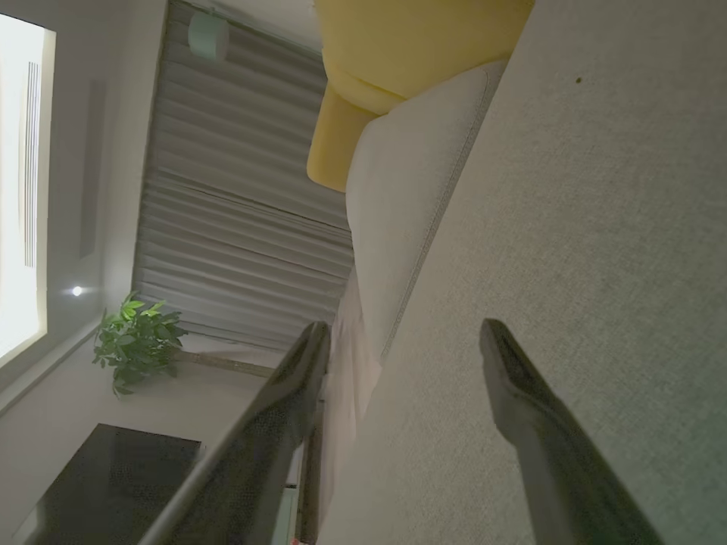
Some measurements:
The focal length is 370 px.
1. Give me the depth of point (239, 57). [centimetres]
roughly 340.2 cm
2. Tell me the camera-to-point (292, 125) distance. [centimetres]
roughly 359.3 cm
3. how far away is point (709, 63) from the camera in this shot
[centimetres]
roughly 13.8 cm
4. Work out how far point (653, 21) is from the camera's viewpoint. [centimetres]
roughly 17.5 cm
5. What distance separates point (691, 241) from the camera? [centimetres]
roughly 12.4 cm
